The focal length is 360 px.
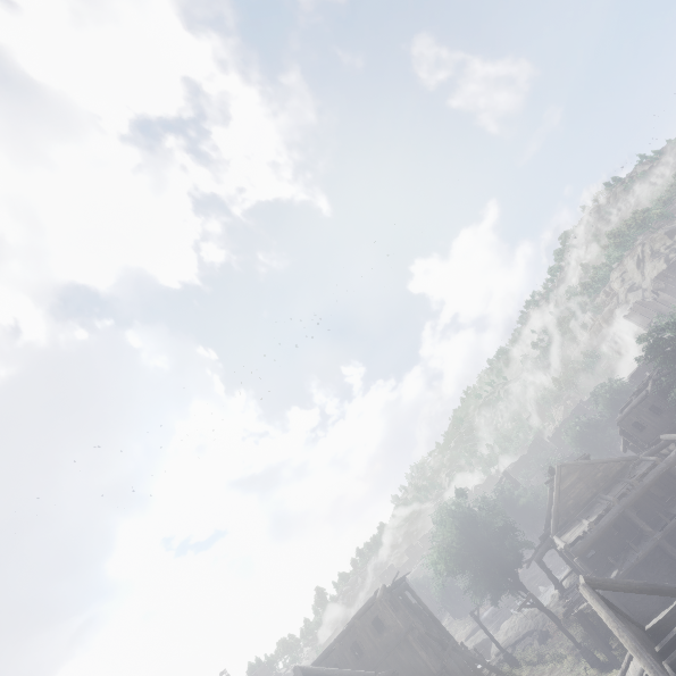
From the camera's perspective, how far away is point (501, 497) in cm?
6979

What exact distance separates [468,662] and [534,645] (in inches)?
309

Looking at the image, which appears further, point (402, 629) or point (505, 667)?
point (505, 667)

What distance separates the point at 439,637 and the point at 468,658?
3443 millimetres

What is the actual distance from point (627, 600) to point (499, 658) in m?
19.2

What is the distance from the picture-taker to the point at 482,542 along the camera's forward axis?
3590 cm

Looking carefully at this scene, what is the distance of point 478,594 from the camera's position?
3331 centimetres

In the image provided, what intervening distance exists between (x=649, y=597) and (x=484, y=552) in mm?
14874

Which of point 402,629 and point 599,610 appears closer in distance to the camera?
point 599,610

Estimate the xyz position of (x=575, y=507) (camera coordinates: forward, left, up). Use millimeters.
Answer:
(26956, -17717, -12580)

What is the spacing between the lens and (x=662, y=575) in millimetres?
23212

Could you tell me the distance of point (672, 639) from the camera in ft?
46.4

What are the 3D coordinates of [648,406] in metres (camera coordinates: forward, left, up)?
(32.19, -27.88, -6.11)

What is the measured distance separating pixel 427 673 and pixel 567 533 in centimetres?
1337

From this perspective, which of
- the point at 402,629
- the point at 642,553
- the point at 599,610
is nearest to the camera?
the point at 599,610

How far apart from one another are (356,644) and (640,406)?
31.7 metres

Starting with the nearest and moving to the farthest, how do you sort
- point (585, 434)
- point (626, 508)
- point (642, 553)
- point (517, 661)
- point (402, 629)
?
point (642, 553) → point (626, 508) → point (402, 629) → point (517, 661) → point (585, 434)

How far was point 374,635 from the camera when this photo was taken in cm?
2635

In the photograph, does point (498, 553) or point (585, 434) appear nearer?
point (498, 553)

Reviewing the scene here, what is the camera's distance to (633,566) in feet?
73.3

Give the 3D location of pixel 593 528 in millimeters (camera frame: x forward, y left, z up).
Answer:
(24157, -17084, -12709)

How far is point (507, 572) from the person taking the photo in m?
34.9

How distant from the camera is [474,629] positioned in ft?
199
